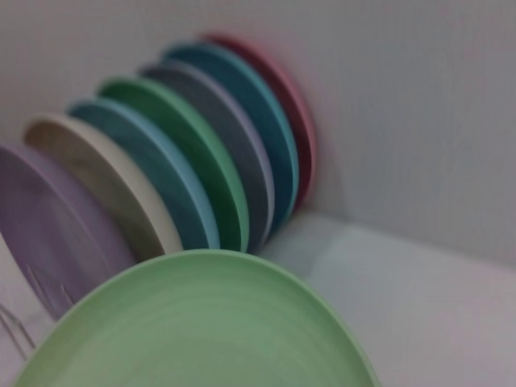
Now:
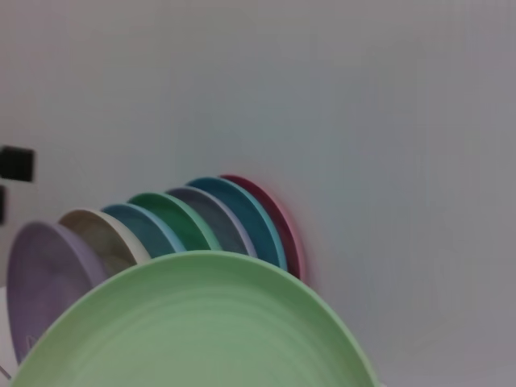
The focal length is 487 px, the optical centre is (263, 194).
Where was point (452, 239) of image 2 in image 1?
[486, 63]
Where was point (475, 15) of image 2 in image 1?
out of view
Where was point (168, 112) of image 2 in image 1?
out of view
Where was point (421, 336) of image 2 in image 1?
[451, 178]
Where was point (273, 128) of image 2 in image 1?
out of view
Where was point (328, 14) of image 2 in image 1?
out of view
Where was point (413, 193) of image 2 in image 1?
[434, 13]
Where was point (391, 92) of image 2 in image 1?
out of view
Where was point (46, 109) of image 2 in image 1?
out of view
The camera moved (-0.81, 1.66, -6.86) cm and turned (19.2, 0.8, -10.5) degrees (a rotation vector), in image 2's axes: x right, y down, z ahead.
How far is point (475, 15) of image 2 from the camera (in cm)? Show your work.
Same point in image 1: out of view, so can't triangulate
Depth by eye ≈ 37.3 cm
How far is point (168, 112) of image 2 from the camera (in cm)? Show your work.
Same point in image 1: out of view, so can't triangulate
Depth by eye ≈ 57.9 cm
